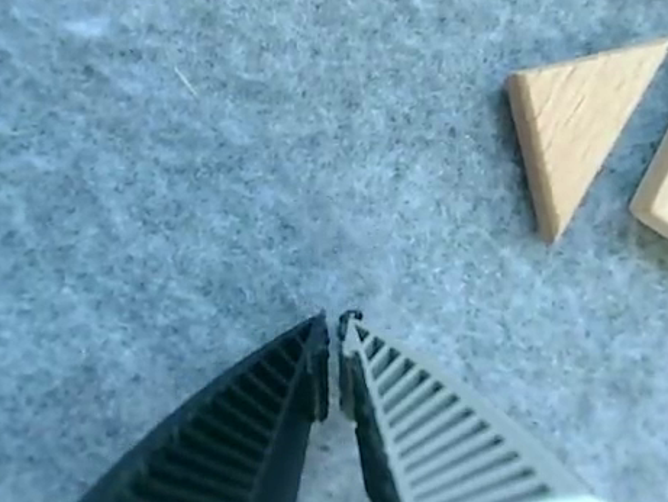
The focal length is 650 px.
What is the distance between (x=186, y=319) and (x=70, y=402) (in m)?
0.025

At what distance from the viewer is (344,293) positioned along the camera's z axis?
0.423ft

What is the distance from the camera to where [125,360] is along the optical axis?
0.409ft

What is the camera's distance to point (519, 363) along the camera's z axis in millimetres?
133

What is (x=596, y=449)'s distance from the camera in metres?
0.136

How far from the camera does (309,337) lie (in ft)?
0.389

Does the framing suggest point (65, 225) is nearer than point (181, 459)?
No

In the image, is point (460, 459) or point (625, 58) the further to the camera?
point (625, 58)

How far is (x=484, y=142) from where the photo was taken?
0.433 feet

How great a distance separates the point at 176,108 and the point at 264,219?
2.7 centimetres

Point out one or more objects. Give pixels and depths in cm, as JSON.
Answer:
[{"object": "plain wooden triangle", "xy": [575, 122], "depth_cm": 12.5}]

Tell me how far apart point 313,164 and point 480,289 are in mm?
42

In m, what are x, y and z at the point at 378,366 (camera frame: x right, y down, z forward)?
(0.008, 0.019, 0.110)

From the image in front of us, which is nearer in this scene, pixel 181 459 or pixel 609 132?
pixel 181 459

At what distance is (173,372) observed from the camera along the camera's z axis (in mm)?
126

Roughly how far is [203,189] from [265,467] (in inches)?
2.22

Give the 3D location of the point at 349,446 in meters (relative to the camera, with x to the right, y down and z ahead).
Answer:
(0.003, 0.037, 0.126)

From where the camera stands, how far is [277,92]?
0.127 m
